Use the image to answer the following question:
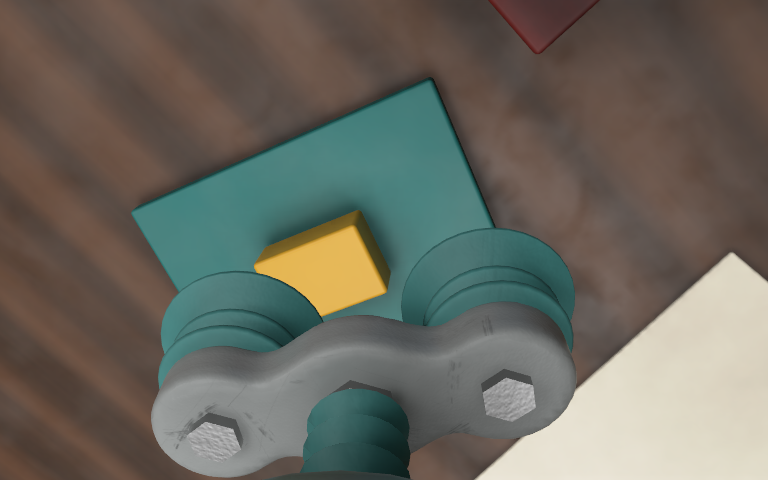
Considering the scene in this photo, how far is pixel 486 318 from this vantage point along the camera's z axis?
0.11 meters

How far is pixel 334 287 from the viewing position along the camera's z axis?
308 mm

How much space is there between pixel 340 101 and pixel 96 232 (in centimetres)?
14.3

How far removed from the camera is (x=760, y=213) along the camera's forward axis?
1.017 ft

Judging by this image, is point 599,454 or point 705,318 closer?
point 705,318

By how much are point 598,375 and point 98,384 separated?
27.0 cm

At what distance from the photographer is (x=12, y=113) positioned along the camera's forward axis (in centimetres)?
32.5

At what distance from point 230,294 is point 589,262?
237 millimetres

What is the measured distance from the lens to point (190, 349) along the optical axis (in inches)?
4.65

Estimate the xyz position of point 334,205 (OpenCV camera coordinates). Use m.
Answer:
(-0.023, -0.016, 0.317)

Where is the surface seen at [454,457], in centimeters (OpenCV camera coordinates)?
(3.9, 12.0, 37.8)

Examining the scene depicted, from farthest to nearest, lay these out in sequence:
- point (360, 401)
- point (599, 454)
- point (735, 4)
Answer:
point (599, 454), point (735, 4), point (360, 401)

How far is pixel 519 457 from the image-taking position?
0.37 metres

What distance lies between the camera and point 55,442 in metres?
0.40

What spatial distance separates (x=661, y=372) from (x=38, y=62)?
13.14 inches

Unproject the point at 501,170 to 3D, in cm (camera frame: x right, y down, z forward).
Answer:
(5.4, -3.2, 31.4)

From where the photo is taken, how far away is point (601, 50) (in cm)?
29.0

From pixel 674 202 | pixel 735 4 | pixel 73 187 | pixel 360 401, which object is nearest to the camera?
pixel 360 401

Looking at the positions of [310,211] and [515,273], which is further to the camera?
[310,211]

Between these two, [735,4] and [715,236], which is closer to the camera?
[735,4]

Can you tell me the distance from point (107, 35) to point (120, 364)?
175mm

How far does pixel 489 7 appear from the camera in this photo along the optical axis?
0.943 ft

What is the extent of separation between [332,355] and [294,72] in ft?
0.73
